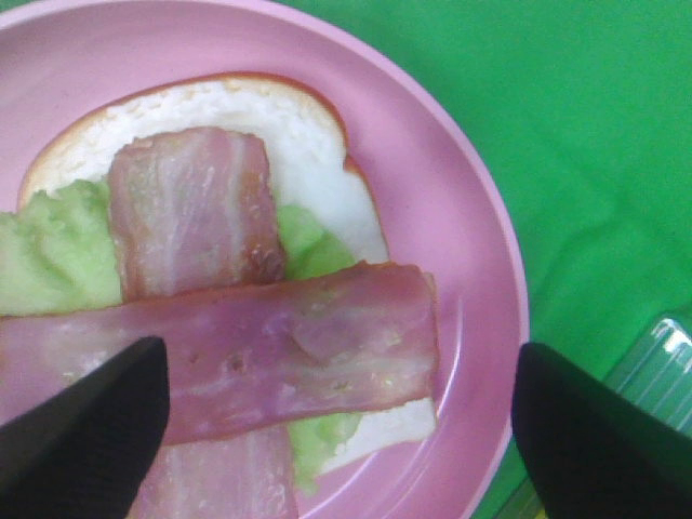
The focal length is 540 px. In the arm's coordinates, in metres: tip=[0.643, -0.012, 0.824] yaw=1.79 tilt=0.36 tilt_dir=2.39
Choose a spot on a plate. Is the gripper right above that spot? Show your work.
Plate: at (72, 54)
Going straight down, the gripper lands at: (312, 337)
Offset right in the image ≈ -0.058 m
Offset up in the image ≈ 0.074 m
Image right, in the arm's axes = (cos(yaw), sin(yaw)) = (cos(1.79), sin(1.79)) = (-0.217, 0.976)
Image up, in the arm's axes = (-sin(yaw), cos(yaw)) = (-0.976, -0.217)
Move = offset right × image right + offset up × image up = -0.058 × (-0.217, 0.976) + 0.074 × (-0.976, -0.217) = (-0.060, -0.073) m
Goal = tip + move = (0.643, -0.012) + (-0.060, -0.073) = (0.583, -0.085) m
Length of the move = √((-0.060)² + (-0.073)²) = 0.094 m
Lined up (within 0.02 m)? 0.094 ≥ 0.02, so no
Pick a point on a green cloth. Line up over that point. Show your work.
Green cloth: at (568, 94)
Going straight down, the gripper lands at: (312, 337)
Offset right in the image ≈ 0.098 m
Offset up in the image ≈ 0.071 m
Image right, in the arm's axes = (cos(yaw), sin(yaw)) = (cos(1.79), sin(1.79)) = (-0.217, 0.976)
Image up, in the arm's axes = (-sin(yaw), cos(yaw)) = (-0.976, -0.217)
Move = offset right × image right + offset up × image up = 0.098 × (-0.217, 0.976) + 0.071 × (-0.976, -0.217) = (-0.091, 0.080) m
Goal = tip + move = (0.643, -0.012) + (-0.091, 0.080) = (0.552, 0.068) m
Length of the move = √((-0.091)² + 0.080²) = 0.121 m
Lined up before moving (within 0.02 m)? 0.121 ≥ 0.02, so no
